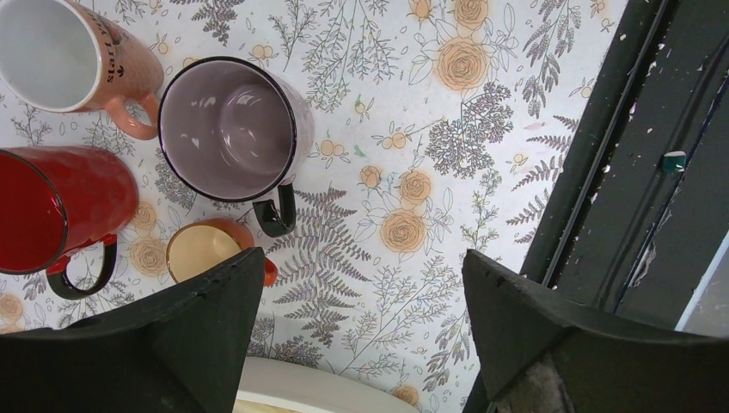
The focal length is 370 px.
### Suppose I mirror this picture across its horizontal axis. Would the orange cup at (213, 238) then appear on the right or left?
Left

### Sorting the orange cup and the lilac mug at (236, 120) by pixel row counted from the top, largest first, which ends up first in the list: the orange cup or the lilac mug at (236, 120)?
The orange cup

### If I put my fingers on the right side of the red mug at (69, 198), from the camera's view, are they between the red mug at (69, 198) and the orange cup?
Yes

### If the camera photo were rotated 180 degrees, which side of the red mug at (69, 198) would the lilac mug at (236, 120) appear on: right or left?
Left

